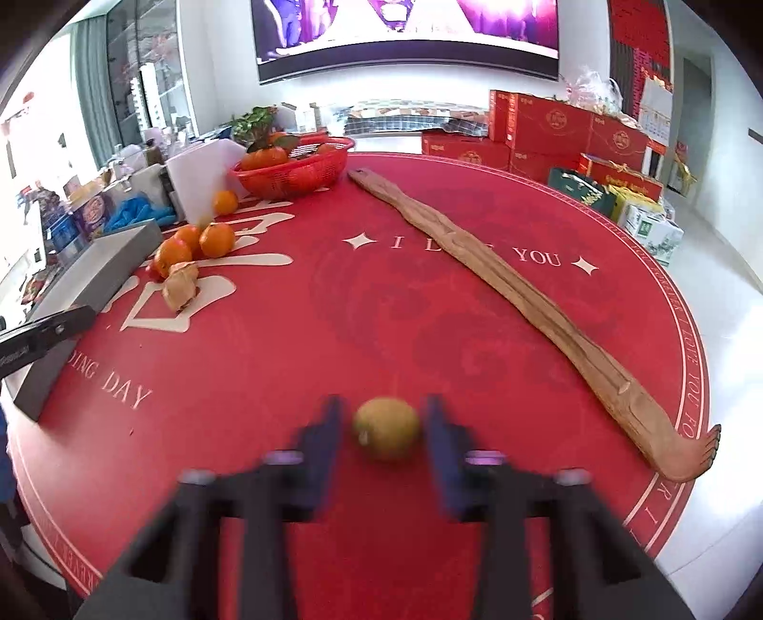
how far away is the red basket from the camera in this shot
297mm

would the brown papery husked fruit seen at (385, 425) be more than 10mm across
yep

